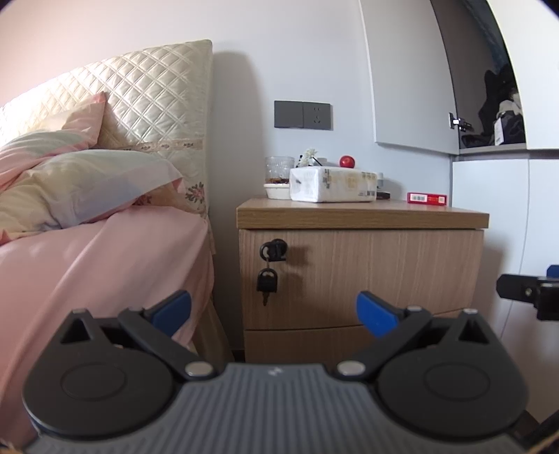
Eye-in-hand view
Q1. So how far away from us is the surface at (291, 127) in this picture? No need to be exact.
A1. 71 cm.

Q2. Depth to the surface at (462, 289), please. No need to be exact.
A2. 34 cm.

Q3. From the camera, how far is the surface at (94, 48)? No need to be exact.
A3. 58 cm.

Q4. Estimate, in the real 3D scene, the distance from the surface at (94, 48) to the surface at (305, 25). No need to be exact.
A4. 77 cm.

Q5. Has the surface at (207, 189) got more than 30 cm of space between it and the camera? True or false?
A5. True.

Q6. Let me check the distance from the surface at (462, 289) to the surface at (452, 182). No need to be exact.
A6. 58 cm.

